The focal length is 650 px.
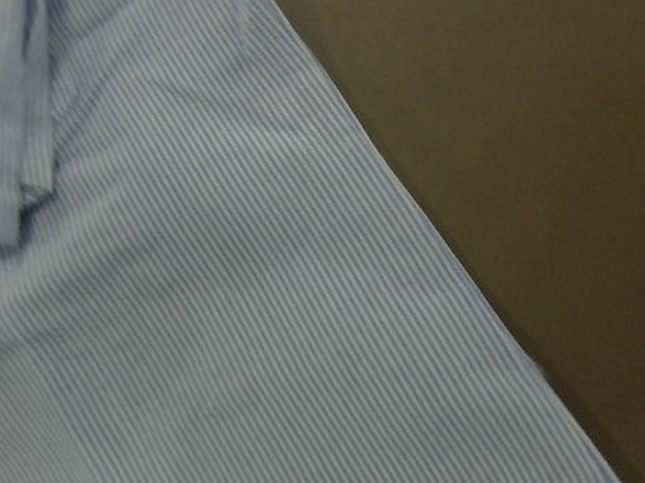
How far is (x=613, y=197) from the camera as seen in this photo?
218 millimetres

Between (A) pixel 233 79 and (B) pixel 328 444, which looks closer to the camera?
(B) pixel 328 444

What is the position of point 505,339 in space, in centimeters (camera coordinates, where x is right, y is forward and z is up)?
(6.2, 21.9, -3.3)

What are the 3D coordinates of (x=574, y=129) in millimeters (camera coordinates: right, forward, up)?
(86, 224, 38)

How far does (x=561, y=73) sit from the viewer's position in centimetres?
22.7

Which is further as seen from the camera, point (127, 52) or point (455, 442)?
point (127, 52)

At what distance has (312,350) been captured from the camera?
0.23 meters

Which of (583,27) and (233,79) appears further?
(233,79)

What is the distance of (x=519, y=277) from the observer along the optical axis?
0.724 ft

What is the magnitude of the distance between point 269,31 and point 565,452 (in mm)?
182

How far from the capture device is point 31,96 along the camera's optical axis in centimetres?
25.4

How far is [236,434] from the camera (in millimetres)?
223

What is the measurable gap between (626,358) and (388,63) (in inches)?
5.14

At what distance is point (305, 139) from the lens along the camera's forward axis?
24.1 centimetres

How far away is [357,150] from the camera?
237mm

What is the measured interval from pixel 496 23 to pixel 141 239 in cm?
14.9

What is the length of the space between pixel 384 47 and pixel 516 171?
2.61 inches

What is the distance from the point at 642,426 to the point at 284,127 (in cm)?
16.0

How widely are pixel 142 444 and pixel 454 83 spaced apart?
169 mm

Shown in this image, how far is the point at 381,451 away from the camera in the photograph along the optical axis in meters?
0.22

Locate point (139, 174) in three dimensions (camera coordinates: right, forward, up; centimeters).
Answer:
(-6.8, 24.2, 2.5)
